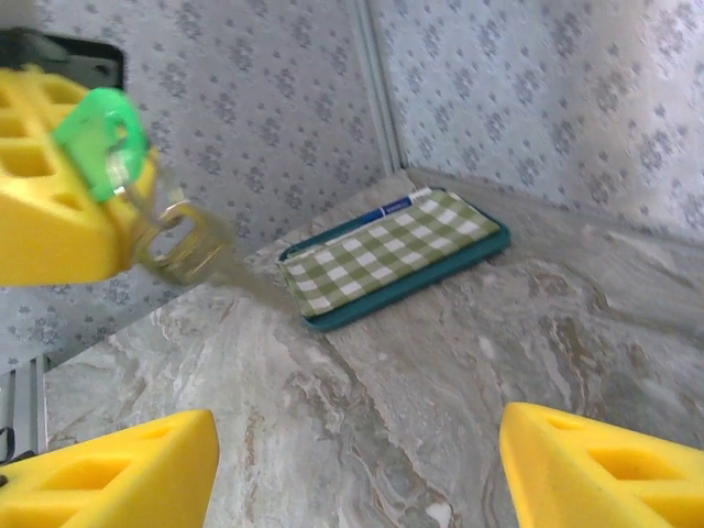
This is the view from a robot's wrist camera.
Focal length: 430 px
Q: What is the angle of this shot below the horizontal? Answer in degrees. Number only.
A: 34
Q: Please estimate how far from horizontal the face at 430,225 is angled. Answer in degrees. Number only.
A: 3
